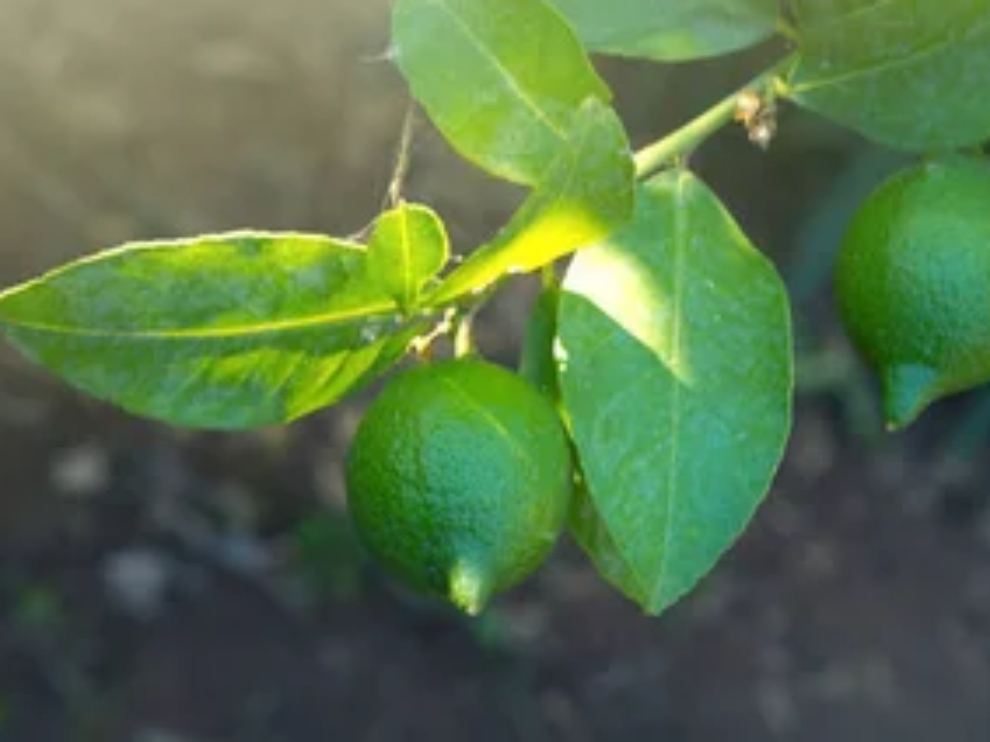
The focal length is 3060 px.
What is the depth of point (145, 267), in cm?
56.8
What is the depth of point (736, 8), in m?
0.65
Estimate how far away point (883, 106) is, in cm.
62.2
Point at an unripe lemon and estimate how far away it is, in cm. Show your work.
Pixel: (942, 281)
Edge pixels: (900, 425), (977, 155)
Apparent span = sqrt((977 - 900)^2 + (425 - 155)^2) = 281 px
True span: about 5.7 cm
Distance from the camera = focal length * true span / apparent span = 3060 * 5.7 / 281 = 62.1 cm
